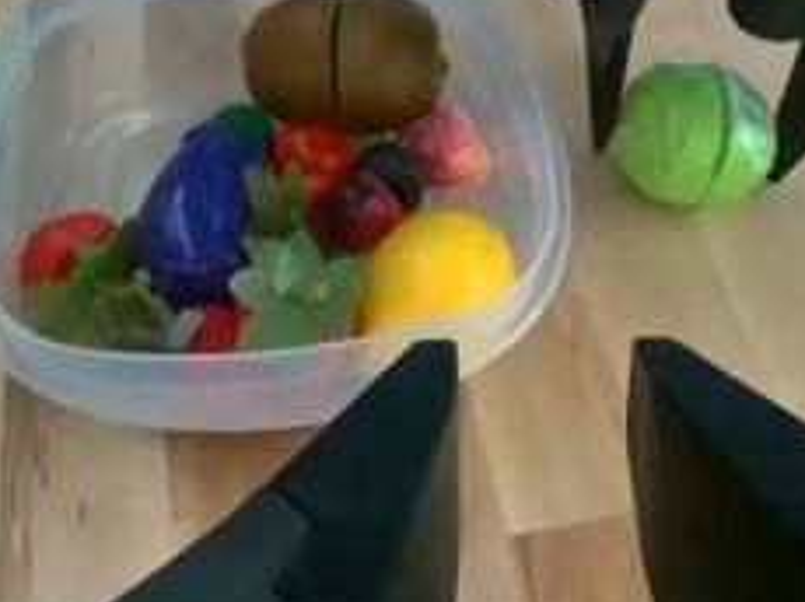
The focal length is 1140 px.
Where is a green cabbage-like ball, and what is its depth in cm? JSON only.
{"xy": [694, 138], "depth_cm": 36.2}
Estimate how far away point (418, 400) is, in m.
0.09
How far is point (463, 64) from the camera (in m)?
0.37
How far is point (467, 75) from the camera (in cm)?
37.3
